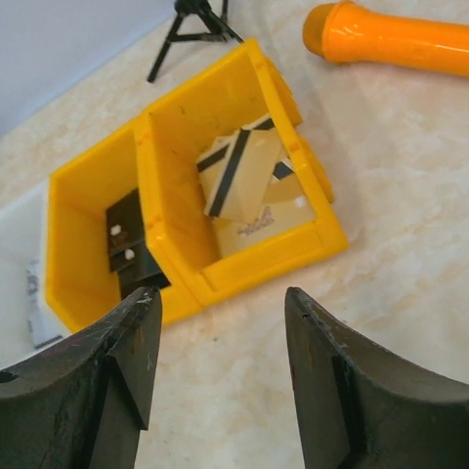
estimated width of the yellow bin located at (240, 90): 13.3 centimetres
